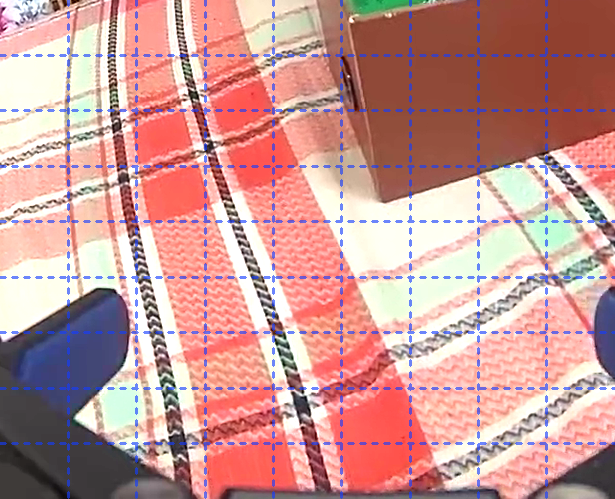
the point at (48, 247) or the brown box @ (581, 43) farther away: the point at (48, 247)
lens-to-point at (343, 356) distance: 0.280 m
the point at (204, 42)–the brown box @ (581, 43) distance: 0.251 m
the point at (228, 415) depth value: 0.274 m
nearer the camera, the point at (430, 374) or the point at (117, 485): the point at (117, 485)
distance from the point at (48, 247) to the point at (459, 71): 0.222 m
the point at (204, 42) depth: 0.439 m
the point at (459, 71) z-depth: 0.272 m
